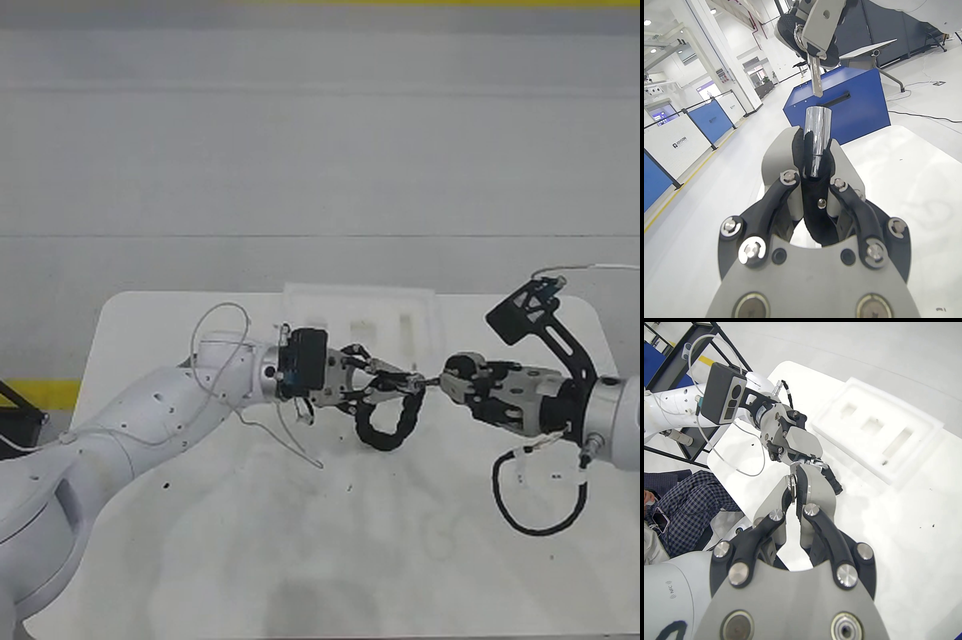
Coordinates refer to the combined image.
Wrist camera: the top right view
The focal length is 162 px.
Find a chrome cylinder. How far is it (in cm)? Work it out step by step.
Location: (816, 138)
Endpoints: (814, 175), (819, 106)
Size in the image = sqrt((819 - 814)^2 + (175 - 106)^2) = 69 px
Real size ≈ 5.0 cm
Distance = focal length * real size / size in the image = 162 * 5.0 / 69 = 11.7 cm
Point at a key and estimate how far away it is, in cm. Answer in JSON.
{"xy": [814, 79], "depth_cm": 12.5}
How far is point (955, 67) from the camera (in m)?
2.344
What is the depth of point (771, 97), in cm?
683.6
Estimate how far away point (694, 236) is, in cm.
150.4
